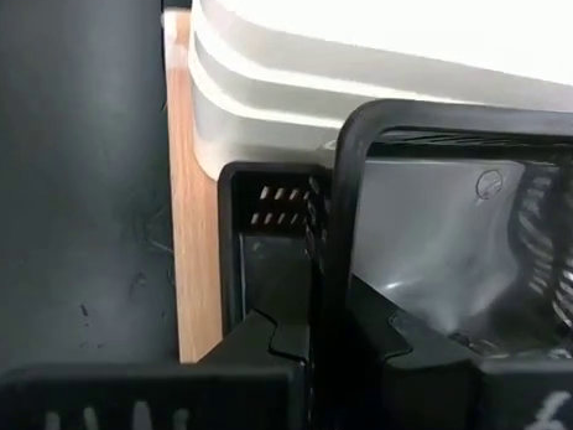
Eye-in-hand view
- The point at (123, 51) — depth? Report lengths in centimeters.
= 29.8
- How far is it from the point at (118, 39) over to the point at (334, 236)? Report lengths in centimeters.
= 29.6
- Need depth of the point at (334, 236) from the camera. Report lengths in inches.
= 3.0
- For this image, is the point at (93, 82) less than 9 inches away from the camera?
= no
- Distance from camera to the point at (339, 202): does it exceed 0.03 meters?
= yes
